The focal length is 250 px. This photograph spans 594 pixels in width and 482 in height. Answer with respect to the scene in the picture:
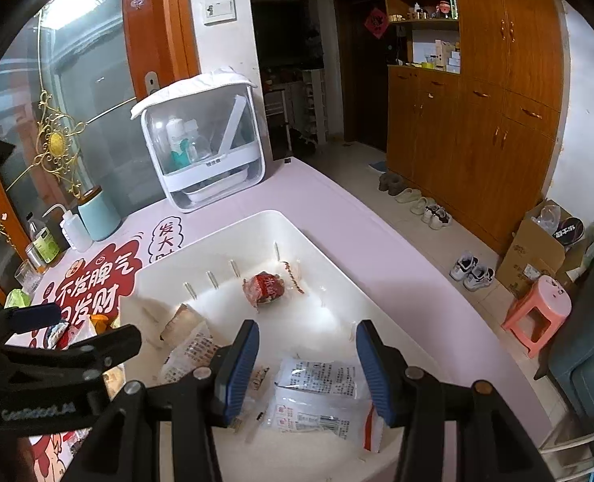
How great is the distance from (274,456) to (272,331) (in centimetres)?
15.0

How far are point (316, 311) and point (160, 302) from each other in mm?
221

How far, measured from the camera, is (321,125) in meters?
2.851

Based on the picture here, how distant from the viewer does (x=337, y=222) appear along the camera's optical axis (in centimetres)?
44.2

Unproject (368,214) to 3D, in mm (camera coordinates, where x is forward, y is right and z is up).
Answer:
(449, 134, 50)

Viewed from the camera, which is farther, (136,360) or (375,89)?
(375,89)

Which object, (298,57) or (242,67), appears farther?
(298,57)

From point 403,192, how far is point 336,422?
1.928m

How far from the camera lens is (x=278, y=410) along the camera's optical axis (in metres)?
0.187

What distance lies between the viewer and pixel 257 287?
0.302 metres

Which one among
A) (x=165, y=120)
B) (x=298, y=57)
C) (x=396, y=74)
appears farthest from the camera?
(x=298, y=57)

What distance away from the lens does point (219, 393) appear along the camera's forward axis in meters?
0.065

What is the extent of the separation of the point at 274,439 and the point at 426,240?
151.9cm

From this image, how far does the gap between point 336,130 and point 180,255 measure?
3.178m

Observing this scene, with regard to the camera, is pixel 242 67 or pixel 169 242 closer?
pixel 169 242

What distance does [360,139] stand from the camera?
116.39 inches

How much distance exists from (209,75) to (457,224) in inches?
68.58

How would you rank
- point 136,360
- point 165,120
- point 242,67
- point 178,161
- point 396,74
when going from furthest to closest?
point 396,74
point 242,67
point 178,161
point 165,120
point 136,360

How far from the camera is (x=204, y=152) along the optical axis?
0.499m

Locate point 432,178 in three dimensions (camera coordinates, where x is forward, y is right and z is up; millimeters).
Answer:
(1600, 1000, 486)

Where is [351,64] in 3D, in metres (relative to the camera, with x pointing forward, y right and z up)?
(2.346, 0.619, 2.155)

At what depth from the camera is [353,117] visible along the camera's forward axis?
283.5 cm

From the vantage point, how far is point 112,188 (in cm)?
58.9
